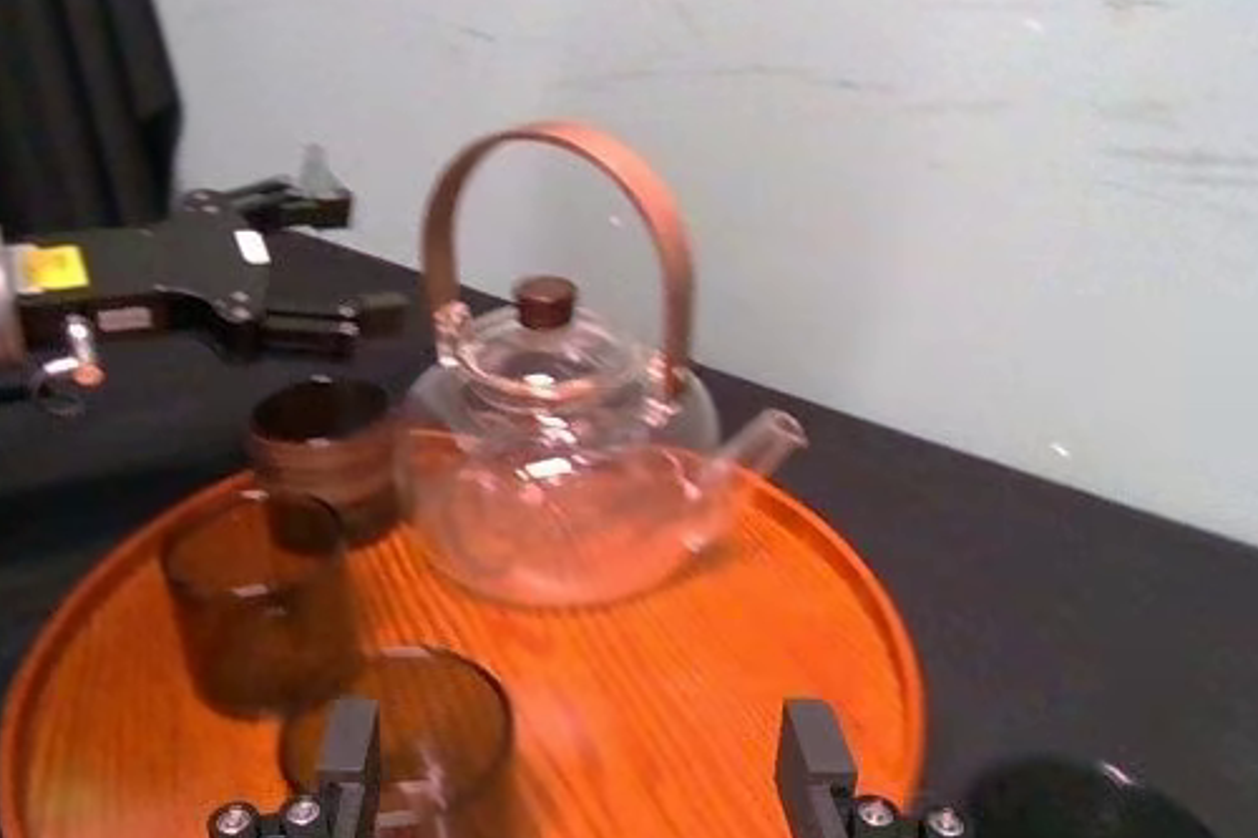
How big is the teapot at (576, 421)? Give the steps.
Physical span ≈ 19.2 cm
Edge pixels: (440, 174), (663, 580)
Span in pixels = √((663 - 440)² + (580 - 174)²) = 463 px
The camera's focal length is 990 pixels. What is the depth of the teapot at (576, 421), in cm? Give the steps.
Distance = focal length × physical span / span in pixels = 990 × 19.2 / 463 = 41.1 cm
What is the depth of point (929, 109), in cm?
48.2
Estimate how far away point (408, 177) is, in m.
0.802
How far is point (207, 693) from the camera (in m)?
0.362
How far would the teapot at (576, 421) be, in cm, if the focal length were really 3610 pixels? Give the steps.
Distance = focal length × physical span / span in pixels = 3610 × 19.2 / 463 = 149.7 cm
